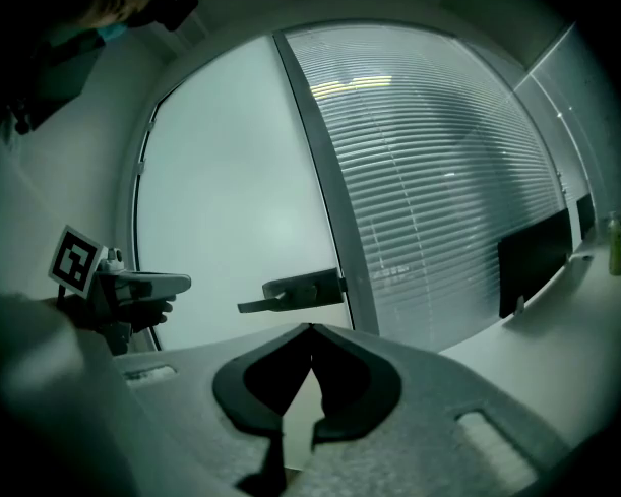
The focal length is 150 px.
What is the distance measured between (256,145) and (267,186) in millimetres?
145

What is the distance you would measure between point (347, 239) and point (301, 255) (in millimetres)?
118

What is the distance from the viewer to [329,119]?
13.60 inches

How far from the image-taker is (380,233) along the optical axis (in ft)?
1.09

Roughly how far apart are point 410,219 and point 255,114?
56.0 centimetres

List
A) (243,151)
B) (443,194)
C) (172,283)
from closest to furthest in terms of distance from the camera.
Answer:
(172,283) → (443,194) → (243,151)

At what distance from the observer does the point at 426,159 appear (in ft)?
1.02

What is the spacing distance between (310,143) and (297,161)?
0.06m

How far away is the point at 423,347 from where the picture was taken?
30.6 centimetres

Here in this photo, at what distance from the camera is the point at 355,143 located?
33.9cm

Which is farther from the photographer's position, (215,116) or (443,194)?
(215,116)

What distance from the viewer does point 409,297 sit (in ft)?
1.05

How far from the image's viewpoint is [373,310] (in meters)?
0.32

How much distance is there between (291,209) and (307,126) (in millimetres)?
226

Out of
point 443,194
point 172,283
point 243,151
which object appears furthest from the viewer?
point 243,151

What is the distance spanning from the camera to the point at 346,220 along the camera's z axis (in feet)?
1.07

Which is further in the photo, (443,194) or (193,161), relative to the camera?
(193,161)

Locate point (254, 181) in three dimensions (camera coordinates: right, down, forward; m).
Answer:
(-0.154, -0.184, 0.389)

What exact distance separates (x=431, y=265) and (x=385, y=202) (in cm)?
19.1

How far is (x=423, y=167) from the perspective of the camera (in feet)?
1.03

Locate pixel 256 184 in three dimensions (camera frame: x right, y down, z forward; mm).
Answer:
(-147, -174, 389)

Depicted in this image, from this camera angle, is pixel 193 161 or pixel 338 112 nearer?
pixel 338 112

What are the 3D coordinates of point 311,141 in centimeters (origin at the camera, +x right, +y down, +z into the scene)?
(0.2, -26.4, 33.3)
